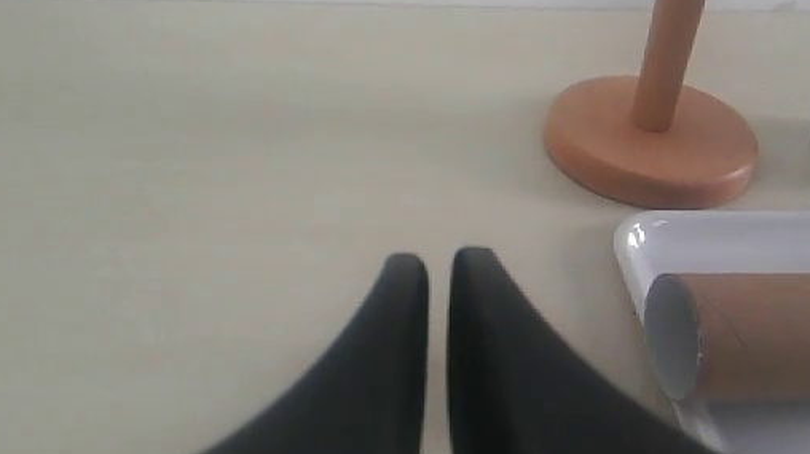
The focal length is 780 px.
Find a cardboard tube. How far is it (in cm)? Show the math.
Position in the image: (737, 336)
Opposite edges: (798, 274), (798, 399)
Span in pixels = 399 - 274 = 125 px
Physical span: about 4.9 cm
Depth = focal length * physical span / span in pixels = 780 * 4.9 / 125 = 30.6 cm
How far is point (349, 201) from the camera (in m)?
0.443
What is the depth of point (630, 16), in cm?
68.7
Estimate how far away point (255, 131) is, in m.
0.502
